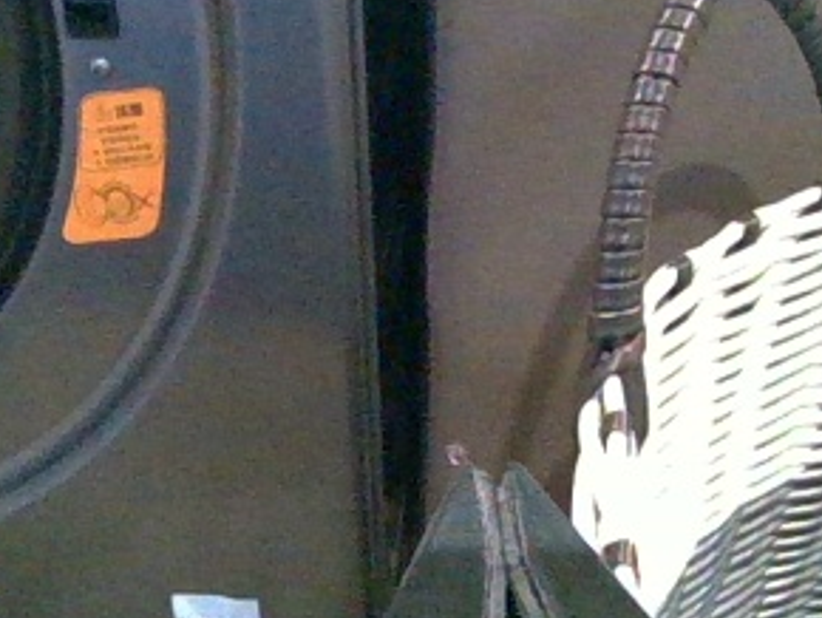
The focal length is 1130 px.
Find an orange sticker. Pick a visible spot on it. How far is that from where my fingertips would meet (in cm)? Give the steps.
Where the fingertips would meet: pixel (458, 494), depth ≈ 10.0 cm
Orange sticker: pixel (120, 185), depth ≈ 42.1 cm
Forward = object depth − fingertip depth = 42.1 − 10.0 = 32.1 cm
Right of the fingertips ≈ -10.1 cm
Down from the fingertips ≈ -4.3 cm
Straight-line distance = √(forward² + right² + down²) = √(32.1² + (-10.1)² + (-4.3)²) = 33.9 cm
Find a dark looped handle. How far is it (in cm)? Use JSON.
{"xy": [616, 318], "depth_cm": 26.4}
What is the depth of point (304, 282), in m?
0.431
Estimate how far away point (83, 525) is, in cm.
51.2
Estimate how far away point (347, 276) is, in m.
0.429
